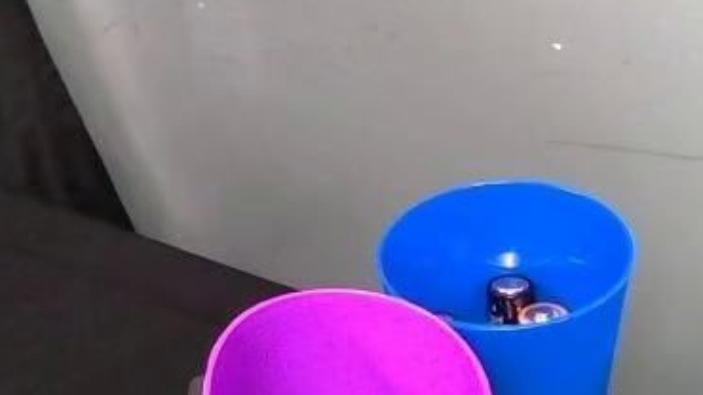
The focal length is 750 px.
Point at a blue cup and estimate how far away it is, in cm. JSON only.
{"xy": [546, 232], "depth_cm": 22.2}
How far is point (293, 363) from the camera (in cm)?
16.1
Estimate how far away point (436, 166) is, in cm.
75.5
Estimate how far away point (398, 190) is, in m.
0.807
